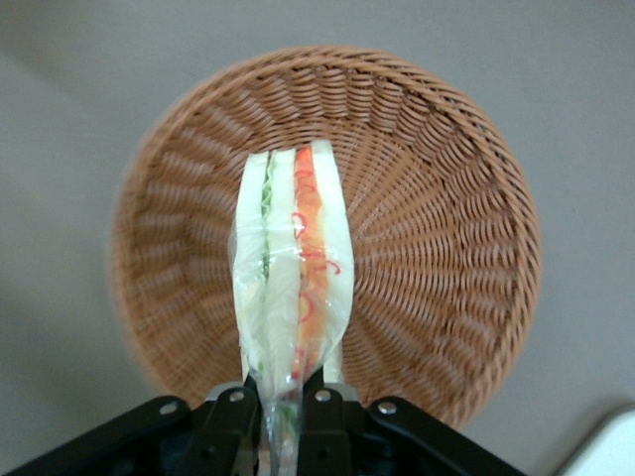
Tell me the distance from the viewpoint to the spot at (432, 190). around 29.0 centimetres
What's the spatial distance between the spot at (432, 190) and the spot at (371, 261)? around 7.0 centimetres
Where along the depth axis is the spot at (36, 440), counting from the camera? around 34.1 centimetres
The spot at (280, 317) — depth? around 14.3 centimetres
